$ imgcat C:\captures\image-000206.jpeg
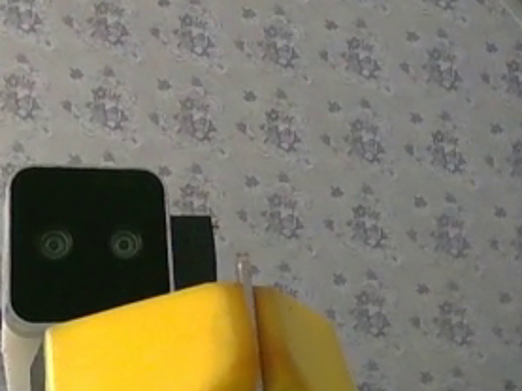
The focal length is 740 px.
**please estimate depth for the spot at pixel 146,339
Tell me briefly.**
Depth: 4.0 inches.

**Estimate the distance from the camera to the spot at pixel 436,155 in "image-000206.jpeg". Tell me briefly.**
Around 30.8 inches.

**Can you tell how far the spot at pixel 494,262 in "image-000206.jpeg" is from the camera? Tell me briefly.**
The depth is 30.7 inches.

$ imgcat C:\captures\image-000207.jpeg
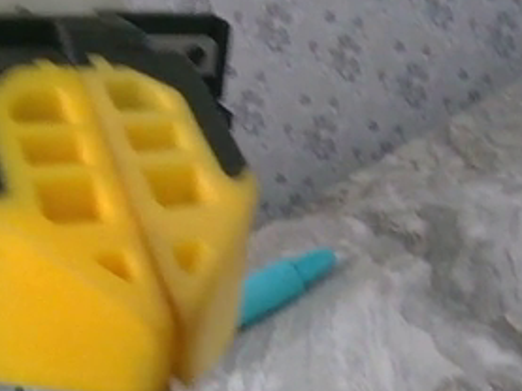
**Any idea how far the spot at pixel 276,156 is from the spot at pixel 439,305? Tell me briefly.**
Straight line: 11.4 inches.

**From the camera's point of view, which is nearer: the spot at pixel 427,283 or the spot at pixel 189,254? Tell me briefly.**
The spot at pixel 189,254 is the nearer one.

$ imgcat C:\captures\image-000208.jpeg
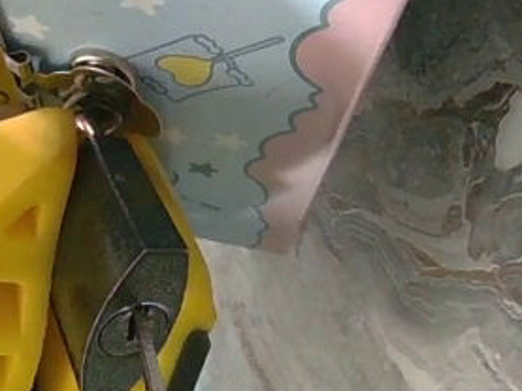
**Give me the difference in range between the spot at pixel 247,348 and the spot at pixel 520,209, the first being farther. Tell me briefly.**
That's about 7.1 inches.

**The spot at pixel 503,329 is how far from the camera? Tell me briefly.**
Close to 6.9 inches.

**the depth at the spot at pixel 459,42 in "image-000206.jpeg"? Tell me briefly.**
Close to 31.6 inches.

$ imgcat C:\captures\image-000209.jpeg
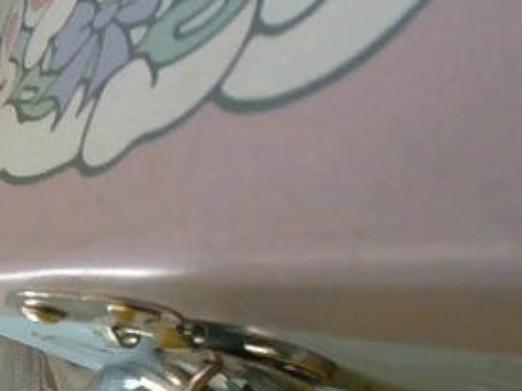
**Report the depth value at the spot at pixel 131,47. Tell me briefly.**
It's 2.5 inches away.

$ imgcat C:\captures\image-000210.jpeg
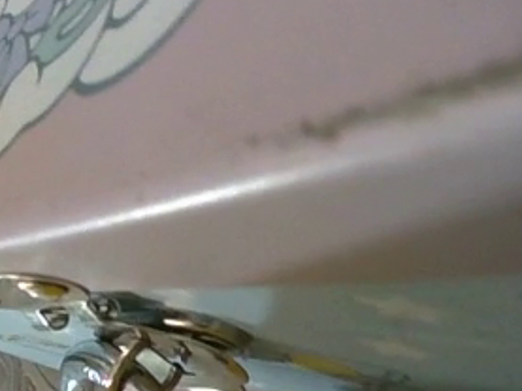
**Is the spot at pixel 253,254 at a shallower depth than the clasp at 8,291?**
Yes

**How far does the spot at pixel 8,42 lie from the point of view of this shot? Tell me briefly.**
Roughly 3.2 inches.

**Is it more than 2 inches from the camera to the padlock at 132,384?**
Yes

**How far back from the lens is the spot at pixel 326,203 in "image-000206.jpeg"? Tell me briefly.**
Around 29.5 inches.

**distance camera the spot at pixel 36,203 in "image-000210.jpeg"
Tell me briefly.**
It's 2.4 inches away.

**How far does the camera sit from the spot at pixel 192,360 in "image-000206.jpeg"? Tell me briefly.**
Looks like 3.7 inches.

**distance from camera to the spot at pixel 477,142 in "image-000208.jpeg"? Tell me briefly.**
Somewhere near 7.2 inches.

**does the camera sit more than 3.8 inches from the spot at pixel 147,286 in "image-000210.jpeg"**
No

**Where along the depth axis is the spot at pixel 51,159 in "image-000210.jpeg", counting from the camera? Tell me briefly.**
I'd say 2.4 inches.

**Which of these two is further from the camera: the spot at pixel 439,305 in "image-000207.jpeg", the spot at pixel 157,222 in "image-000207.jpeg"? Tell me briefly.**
The farther one is the spot at pixel 439,305 in "image-000207.jpeg".

